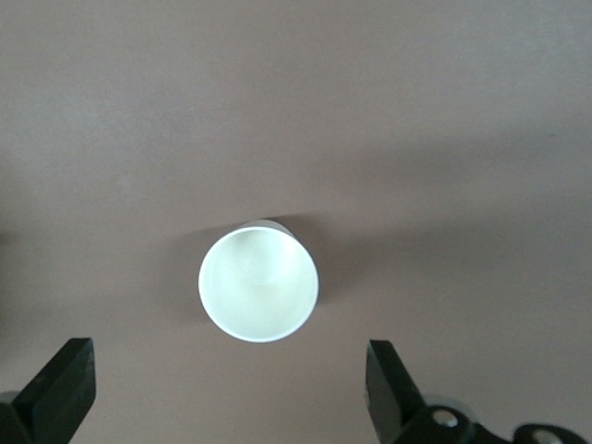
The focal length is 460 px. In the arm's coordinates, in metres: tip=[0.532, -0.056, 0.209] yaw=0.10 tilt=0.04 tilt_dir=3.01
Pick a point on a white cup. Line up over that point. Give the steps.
White cup: pixel (259, 279)
Spot straight below the gripper: (257, 246)
Gap right in the picture ≈ 0.002 m
Gap up in the picture ≈ -0.027 m
Picture right, in the arm's axes = (cos(yaw), sin(yaw)) = (cos(0.10), sin(0.10)) = (0.995, 0.100)
Picture up, in the arm's axes = (-sin(yaw), cos(yaw)) = (-0.100, 0.995)
Move = gap right × picture right + gap up × picture up = 0.002 × (0.995, 0.100) + (-0.027) × (-0.100, 0.995) = (0.005, -0.027) m
Target = tip + move = (0.532, -0.056) + (0.005, -0.027) = (0.537, -0.083) m
Length of the move = √(0.005² + (-0.027)²) = 0.027 m
Already lined up (within 0.02 m)? 0.027 ≥ 0.02, so no
